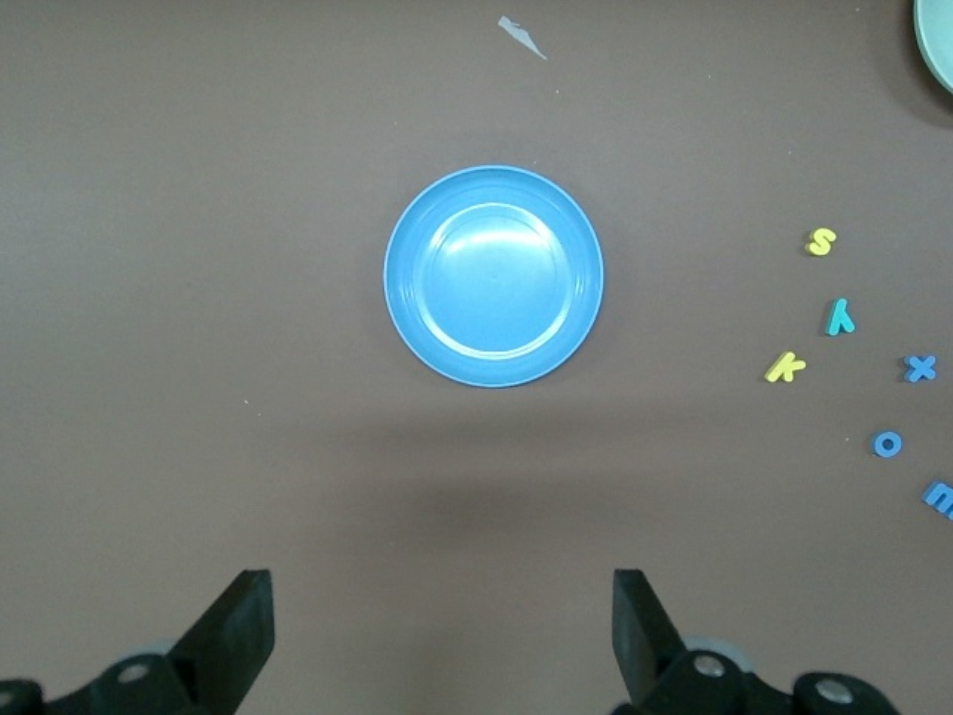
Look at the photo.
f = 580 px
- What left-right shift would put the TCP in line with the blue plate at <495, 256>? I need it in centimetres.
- Should be 2.2cm to the right.
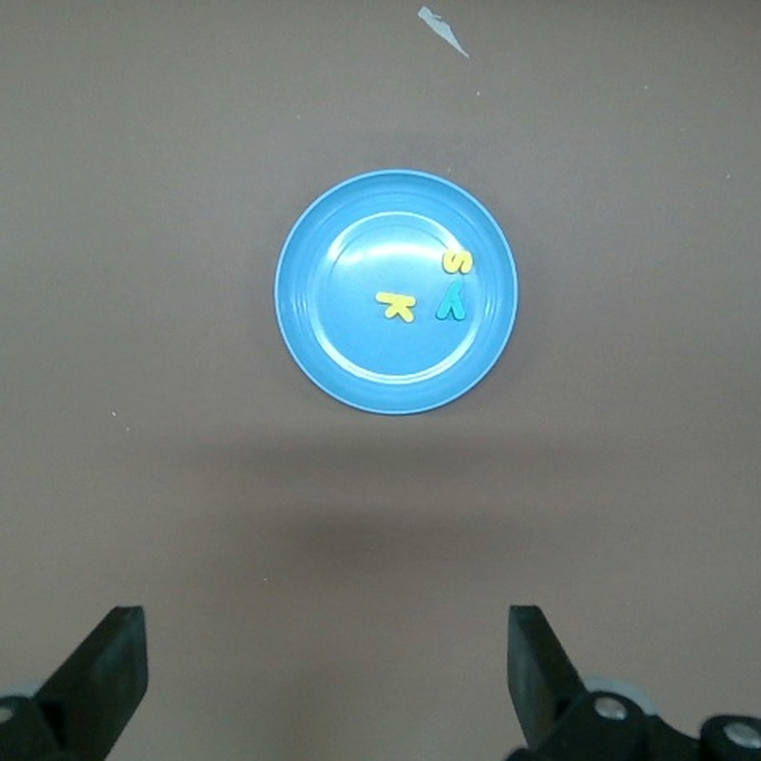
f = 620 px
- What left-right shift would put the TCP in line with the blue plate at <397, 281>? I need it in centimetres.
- Should be 3.4cm to the right.
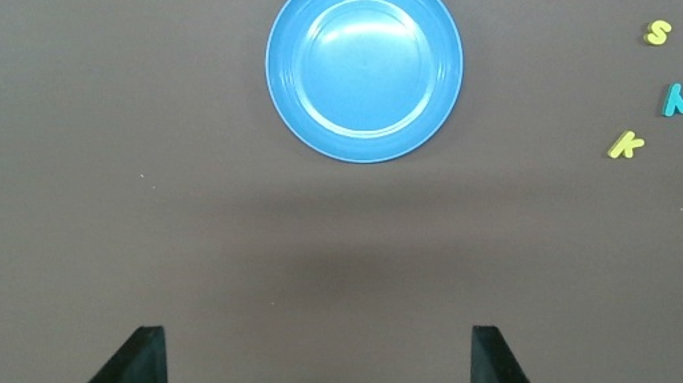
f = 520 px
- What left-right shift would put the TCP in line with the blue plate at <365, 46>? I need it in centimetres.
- Should be 2.2cm to the right.
